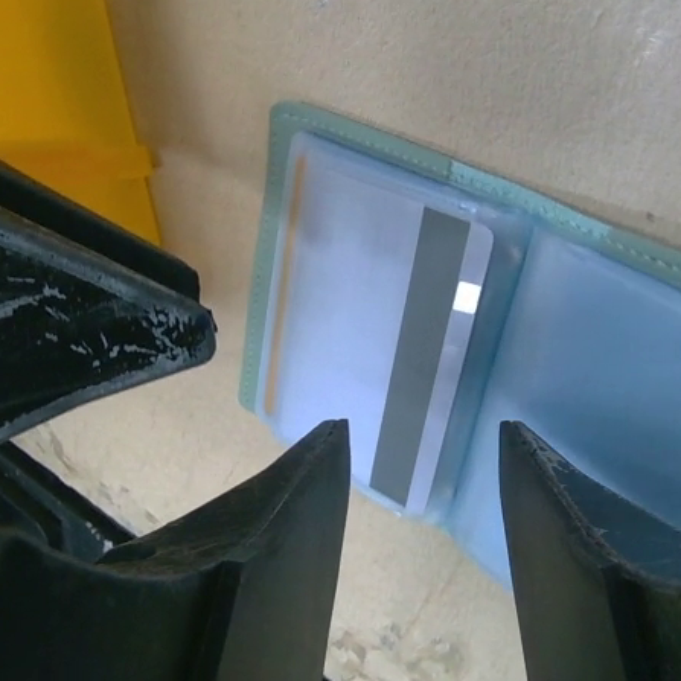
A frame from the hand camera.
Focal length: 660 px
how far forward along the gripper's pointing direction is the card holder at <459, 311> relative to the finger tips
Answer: Around 3.1 centimetres
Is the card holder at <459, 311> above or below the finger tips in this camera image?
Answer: Above
